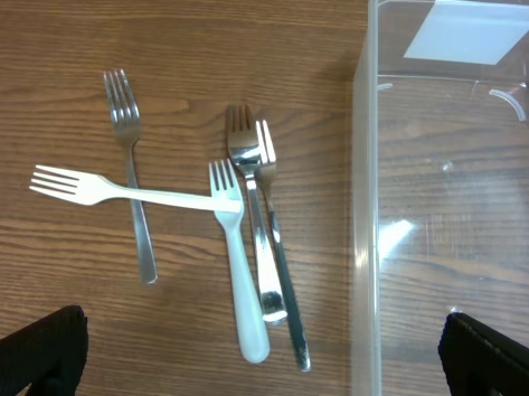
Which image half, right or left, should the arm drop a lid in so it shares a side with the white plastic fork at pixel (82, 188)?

Left.

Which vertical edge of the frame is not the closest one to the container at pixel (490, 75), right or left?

Left.

